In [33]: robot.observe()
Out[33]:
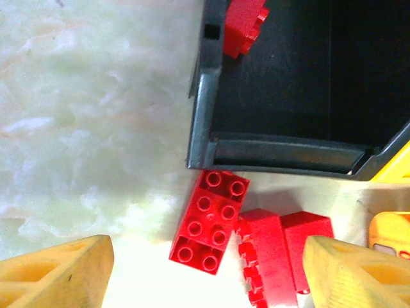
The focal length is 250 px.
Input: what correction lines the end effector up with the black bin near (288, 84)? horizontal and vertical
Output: 2.4 inches right / 1.0 inches up
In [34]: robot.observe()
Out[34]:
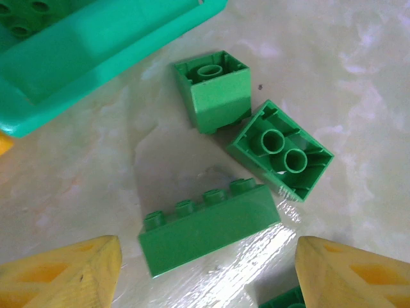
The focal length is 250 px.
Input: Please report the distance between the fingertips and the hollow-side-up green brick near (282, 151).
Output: 2.6 inches
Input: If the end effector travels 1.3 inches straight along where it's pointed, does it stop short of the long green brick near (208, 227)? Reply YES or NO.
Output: NO
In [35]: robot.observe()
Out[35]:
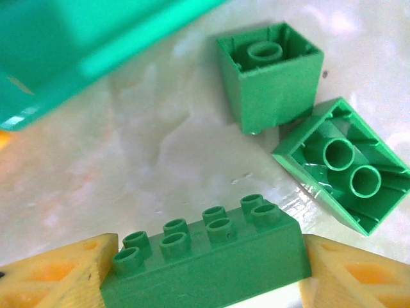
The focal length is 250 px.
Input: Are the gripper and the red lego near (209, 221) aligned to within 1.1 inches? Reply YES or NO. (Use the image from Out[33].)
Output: NO
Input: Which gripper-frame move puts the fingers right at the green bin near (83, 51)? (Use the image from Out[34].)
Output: 2.1 inches left / 2.3 inches up / 1.6 inches forward
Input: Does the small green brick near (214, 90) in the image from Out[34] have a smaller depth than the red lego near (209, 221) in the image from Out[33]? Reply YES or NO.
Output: YES
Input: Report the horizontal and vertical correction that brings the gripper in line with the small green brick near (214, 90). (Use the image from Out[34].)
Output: 0.1 inches right / 1.6 inches up
